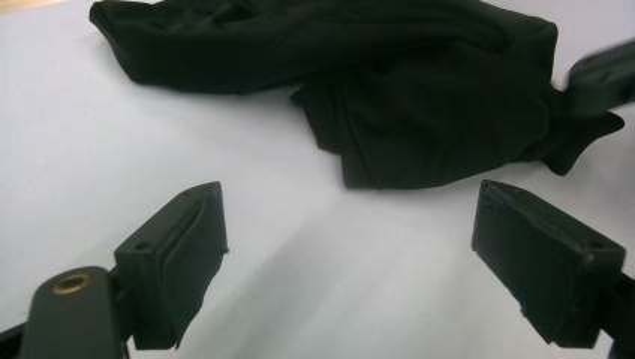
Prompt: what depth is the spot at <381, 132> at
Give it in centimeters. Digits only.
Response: 16.9

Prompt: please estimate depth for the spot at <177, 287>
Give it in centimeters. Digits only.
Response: 6.8

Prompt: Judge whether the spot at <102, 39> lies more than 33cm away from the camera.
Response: No

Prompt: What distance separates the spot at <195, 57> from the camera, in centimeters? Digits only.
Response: 17.6

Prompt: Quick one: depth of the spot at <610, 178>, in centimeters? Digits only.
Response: 20.0

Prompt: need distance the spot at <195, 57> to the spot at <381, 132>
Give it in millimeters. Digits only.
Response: 108

